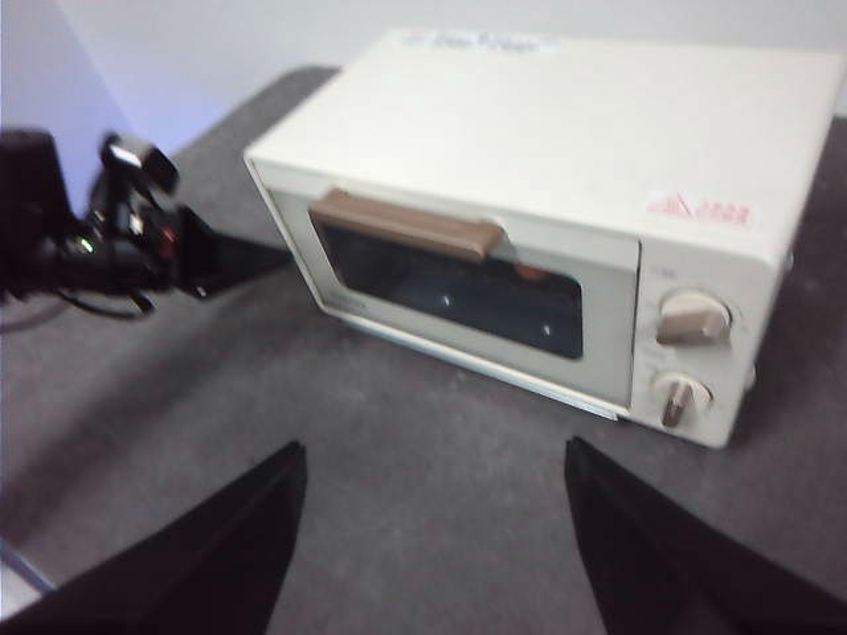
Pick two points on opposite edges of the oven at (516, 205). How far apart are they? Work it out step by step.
Actual span: about 26.7 cm
Edges: (467, 368), (567, 40)
Apparent span = sqrt((567 - 467)^2 + (368 - 40)^2) = 343 px
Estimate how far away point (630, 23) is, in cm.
68.4
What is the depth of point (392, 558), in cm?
42.0
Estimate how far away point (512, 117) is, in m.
0.40
